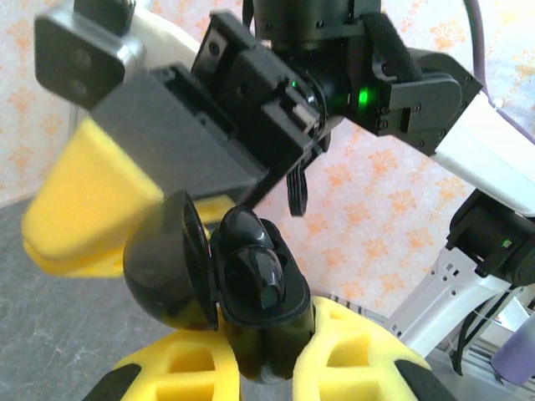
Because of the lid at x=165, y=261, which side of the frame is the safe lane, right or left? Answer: right
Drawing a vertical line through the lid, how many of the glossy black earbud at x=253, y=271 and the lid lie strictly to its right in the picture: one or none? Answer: one
